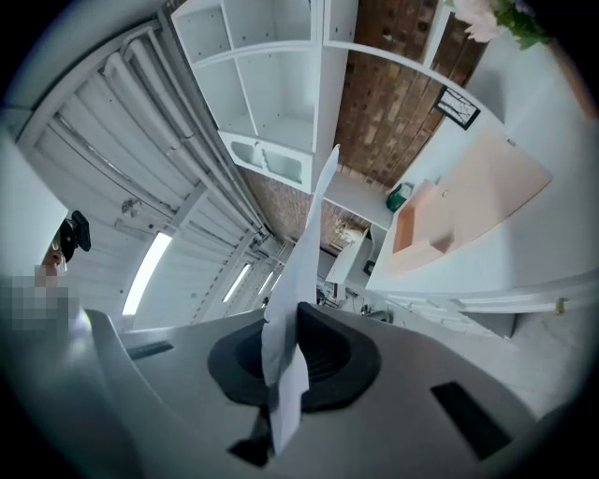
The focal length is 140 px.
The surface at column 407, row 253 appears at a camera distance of 0.36 m.
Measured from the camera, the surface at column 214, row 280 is 3.13 m away.
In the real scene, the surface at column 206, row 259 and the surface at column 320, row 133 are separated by 3.01 m, point to point.
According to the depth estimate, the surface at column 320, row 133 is 0.50 m from the camera.
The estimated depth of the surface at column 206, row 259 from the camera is 2.57 m.
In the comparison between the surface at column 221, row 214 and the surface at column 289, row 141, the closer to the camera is the surface at column 289, row 141.
